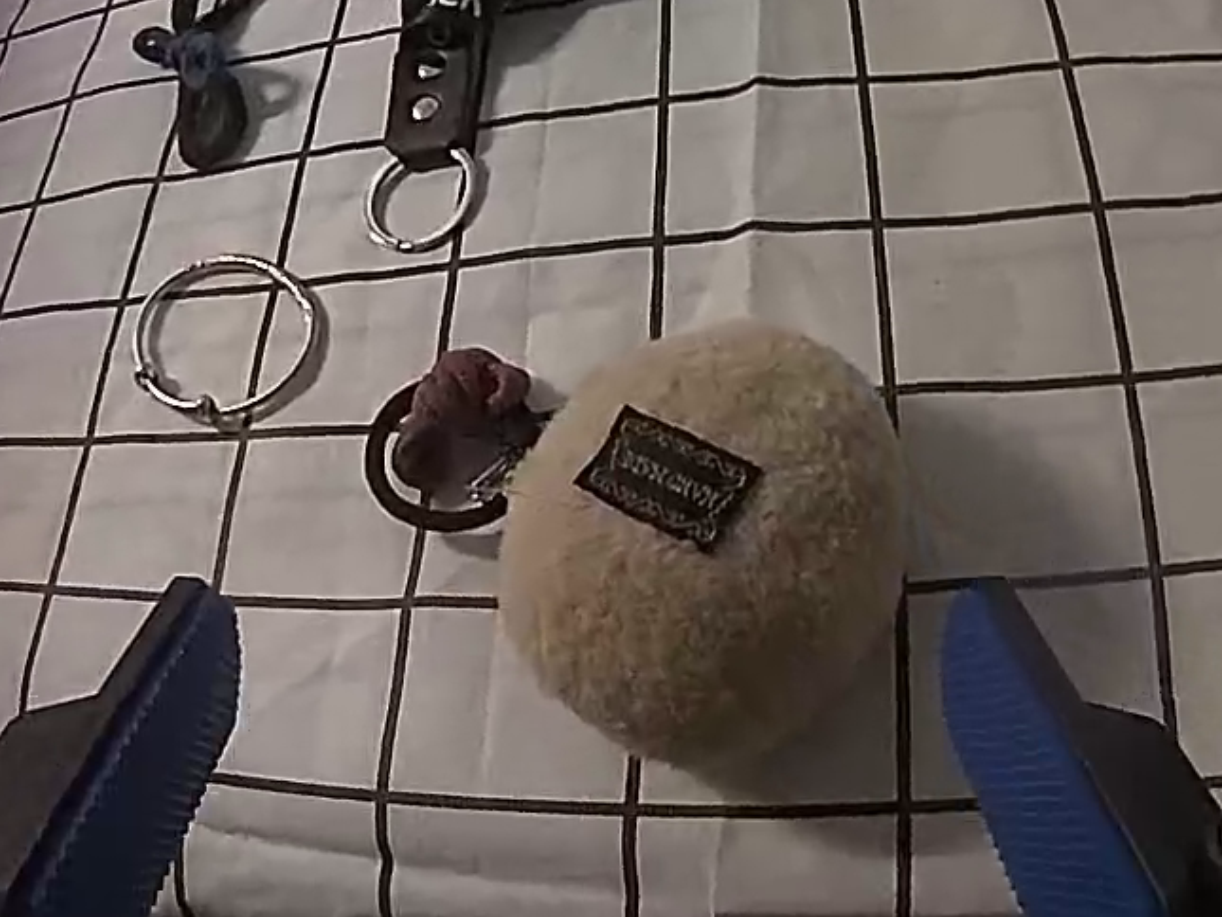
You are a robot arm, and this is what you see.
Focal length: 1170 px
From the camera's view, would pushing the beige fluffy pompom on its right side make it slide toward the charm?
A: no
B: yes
B
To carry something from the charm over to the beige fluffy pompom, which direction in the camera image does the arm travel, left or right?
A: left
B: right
B
